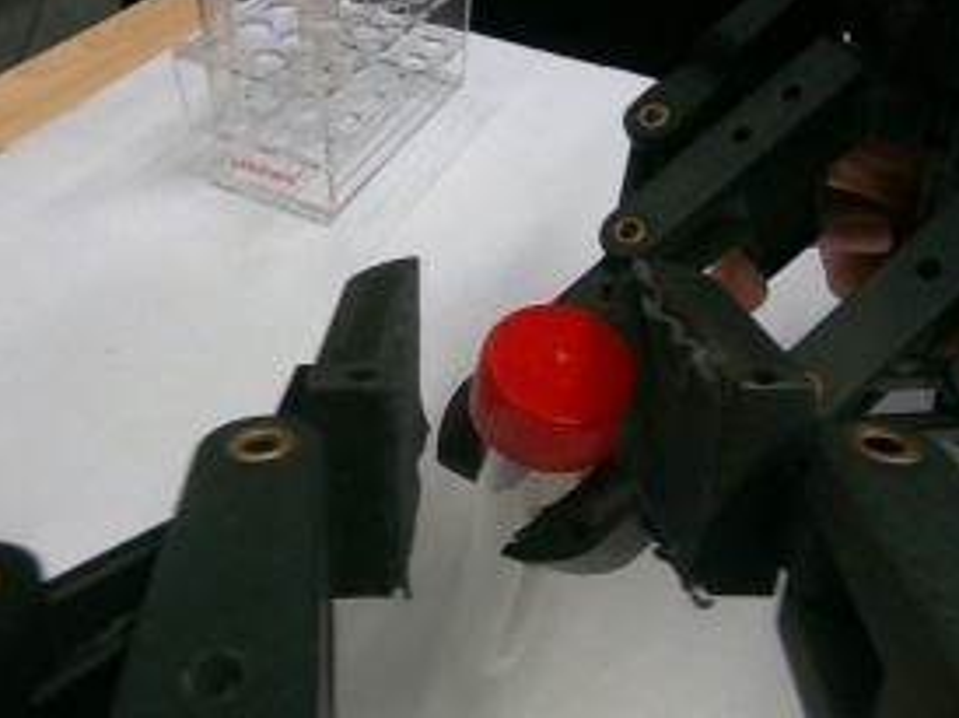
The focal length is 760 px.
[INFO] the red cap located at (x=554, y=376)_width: 2.0 cm
